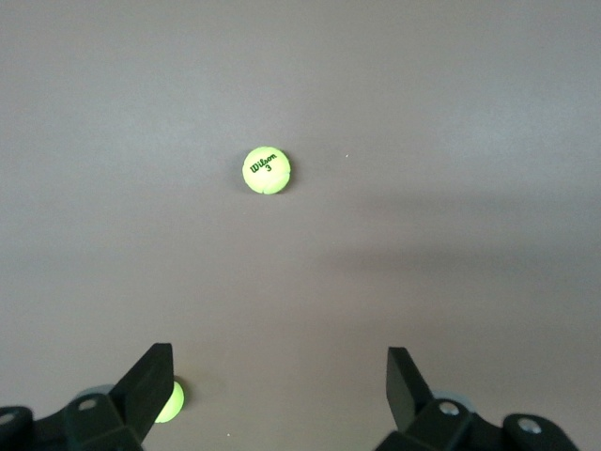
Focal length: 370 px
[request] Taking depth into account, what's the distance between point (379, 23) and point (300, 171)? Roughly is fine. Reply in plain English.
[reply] Straight-line distance, point (379, 23) to point (300, 171): 243 mm.
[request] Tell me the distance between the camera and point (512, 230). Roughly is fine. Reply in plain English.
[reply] From the look of it, point (512, 230) is 573 mm from the camera.
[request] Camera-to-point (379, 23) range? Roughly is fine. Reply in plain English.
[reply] In camera coordinates, point (379, 23) has a depth of 524 mm.
